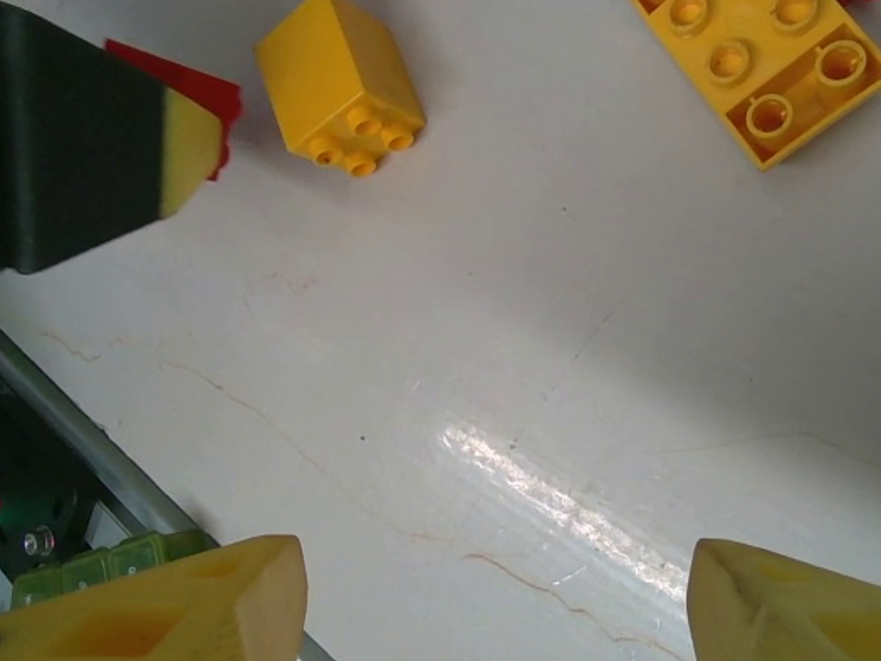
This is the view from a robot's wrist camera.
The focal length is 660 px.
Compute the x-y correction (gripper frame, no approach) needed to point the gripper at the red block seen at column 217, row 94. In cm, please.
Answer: 8.6 cm to the left, 4.7 cm up
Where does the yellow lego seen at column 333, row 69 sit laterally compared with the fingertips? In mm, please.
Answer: 47 mm to the left
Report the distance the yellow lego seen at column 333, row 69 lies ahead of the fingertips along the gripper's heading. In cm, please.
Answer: ~13.0 cm
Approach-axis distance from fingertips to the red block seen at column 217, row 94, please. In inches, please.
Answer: ~5.6 in
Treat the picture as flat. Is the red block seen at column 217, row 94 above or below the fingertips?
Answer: above
